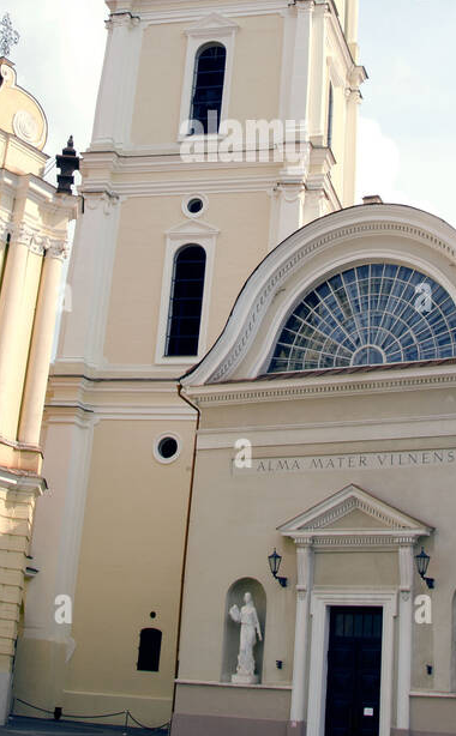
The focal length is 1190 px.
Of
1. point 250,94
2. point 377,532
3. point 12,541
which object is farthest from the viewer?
point 250,94

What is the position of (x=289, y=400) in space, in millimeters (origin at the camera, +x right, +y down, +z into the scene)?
(1381, 704, 27025)

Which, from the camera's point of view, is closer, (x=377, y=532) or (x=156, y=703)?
(x=377, y=532)

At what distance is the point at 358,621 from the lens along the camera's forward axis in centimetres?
2522

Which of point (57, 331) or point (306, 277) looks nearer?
point (306, 277)

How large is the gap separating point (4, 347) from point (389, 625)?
13473 mm

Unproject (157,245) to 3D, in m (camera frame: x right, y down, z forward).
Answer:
(-2.25, -3.93, 38.05)

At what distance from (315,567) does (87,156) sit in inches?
725

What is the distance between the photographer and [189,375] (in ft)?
93.3

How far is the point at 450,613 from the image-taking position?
78.4 ft

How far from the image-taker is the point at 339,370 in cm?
2605

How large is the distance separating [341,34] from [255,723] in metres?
25.8

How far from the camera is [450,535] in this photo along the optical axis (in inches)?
952

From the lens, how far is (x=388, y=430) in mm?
25421

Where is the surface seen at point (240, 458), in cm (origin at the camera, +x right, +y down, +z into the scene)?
(29, 199, 2740)

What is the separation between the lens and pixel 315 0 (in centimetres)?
3835

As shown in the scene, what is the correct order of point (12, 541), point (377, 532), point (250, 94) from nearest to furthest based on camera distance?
point (377, 532)
point (12, 541)
point (250, 94)

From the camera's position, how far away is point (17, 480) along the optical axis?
32379 millimetres

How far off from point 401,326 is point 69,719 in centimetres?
1628

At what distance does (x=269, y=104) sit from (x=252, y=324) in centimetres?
1268

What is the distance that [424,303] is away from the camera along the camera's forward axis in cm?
2611

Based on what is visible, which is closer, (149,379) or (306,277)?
(306,277)

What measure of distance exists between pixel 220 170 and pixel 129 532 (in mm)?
11540
